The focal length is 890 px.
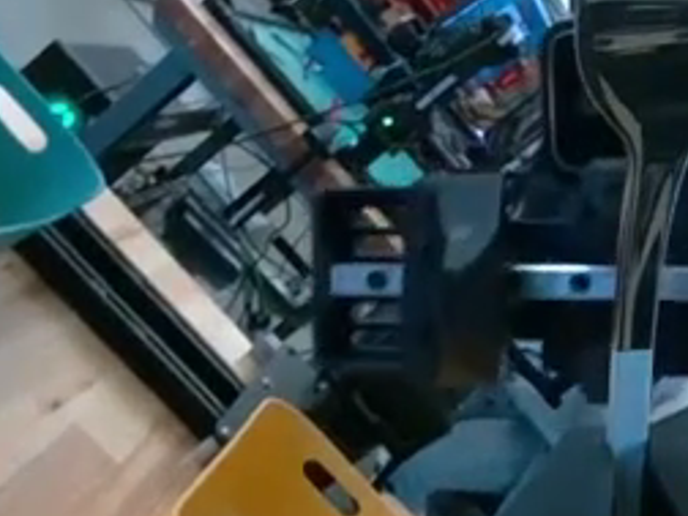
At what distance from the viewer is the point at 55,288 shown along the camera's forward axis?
0.630 metres

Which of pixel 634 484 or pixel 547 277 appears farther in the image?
pixel 547 277

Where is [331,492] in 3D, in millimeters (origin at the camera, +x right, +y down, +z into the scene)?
(-7, 151, 576)

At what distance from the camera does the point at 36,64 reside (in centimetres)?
226.5

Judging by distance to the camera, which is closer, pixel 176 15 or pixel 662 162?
pixel 662 162

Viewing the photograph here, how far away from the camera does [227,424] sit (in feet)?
2.056

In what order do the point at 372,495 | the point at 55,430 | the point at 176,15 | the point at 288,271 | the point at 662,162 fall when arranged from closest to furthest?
the point at 662,162 → the point at 55,430 → the point at 372,495 → the point at 176,15 → the point at 288,271

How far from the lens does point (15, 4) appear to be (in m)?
3.741

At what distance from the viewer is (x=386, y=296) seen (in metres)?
0.267

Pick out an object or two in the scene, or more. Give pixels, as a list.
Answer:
- thin metal shaft [621,353]

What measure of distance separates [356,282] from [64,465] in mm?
299

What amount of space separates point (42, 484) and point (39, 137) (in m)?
0.231

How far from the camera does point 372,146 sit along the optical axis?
74.74 inches

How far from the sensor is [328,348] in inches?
10.80

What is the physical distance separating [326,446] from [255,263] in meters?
2.453

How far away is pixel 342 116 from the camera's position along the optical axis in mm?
1905

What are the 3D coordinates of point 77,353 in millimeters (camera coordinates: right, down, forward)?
(-160, 61, 597)

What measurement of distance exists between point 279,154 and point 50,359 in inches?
45.66
